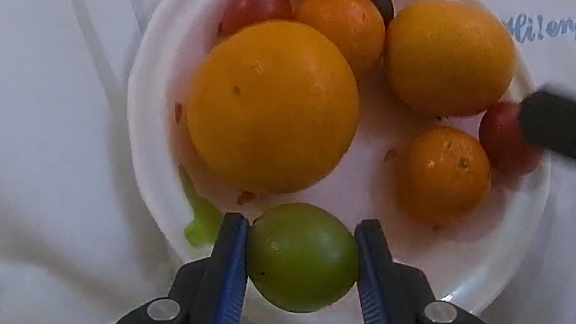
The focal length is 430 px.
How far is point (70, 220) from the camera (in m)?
0.144
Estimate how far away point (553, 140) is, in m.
0.107
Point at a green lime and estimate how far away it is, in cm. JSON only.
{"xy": [301, 265], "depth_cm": 10.8}
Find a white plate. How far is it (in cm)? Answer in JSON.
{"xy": [158, 65], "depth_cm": 16.5}
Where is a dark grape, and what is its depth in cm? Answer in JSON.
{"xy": [385, 5], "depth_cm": 20.0}
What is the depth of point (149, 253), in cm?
15.2
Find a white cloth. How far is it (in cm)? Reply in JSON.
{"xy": [19, 23], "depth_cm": 15.4}
